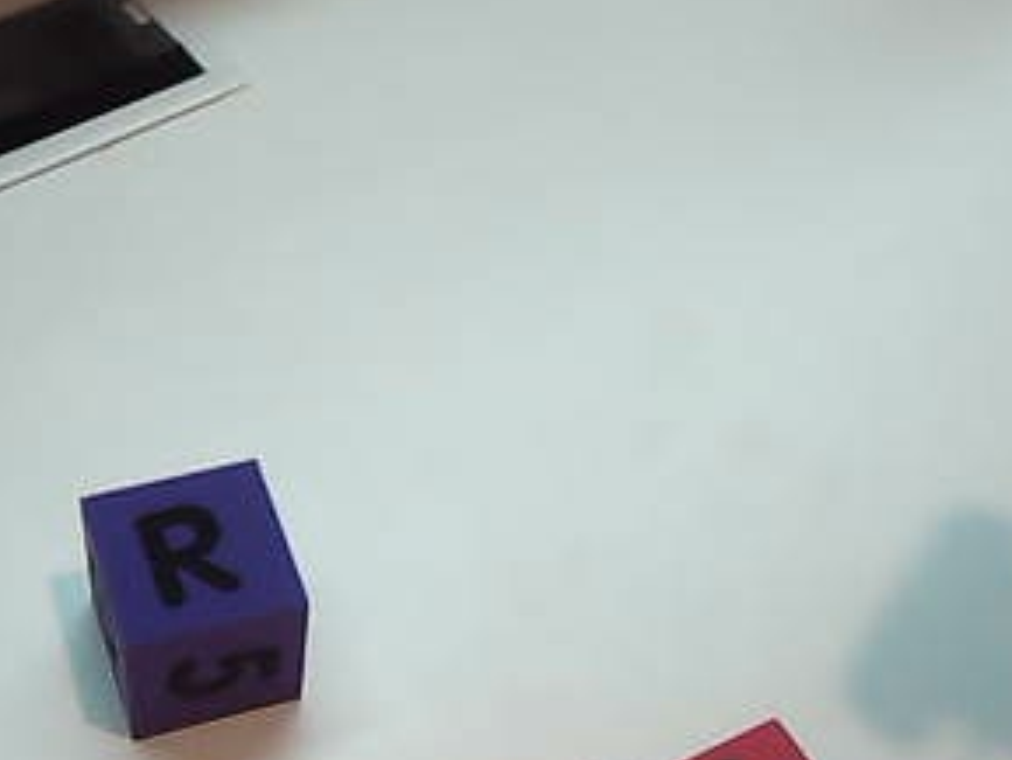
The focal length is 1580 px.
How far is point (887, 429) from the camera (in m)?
0.528
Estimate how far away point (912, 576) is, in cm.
49.4
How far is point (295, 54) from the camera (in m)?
0.618
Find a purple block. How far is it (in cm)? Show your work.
Location: (194, 576)
Edges: (168, 482), (229, 712)
Apparent size = √((229 − 168)² + (712 − 482)²) = 238 px
Real size ≈ 6.6 cm
Depth = focal length × real size ÷ apparent size = 1580 × 6.6 ÷ 238 = 43.8 cm
